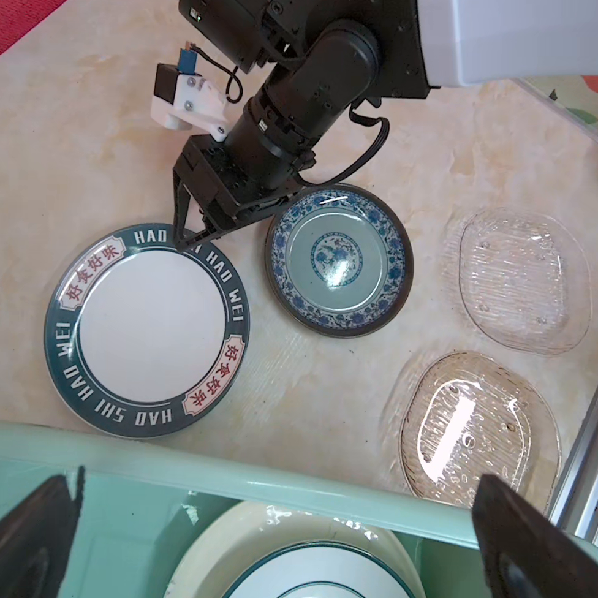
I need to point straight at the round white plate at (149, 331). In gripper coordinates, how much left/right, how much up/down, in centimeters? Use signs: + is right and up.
-11.7, -14.1

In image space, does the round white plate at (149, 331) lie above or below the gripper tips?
above

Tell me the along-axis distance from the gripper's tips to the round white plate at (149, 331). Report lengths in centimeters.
25.2

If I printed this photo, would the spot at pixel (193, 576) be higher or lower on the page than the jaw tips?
lower

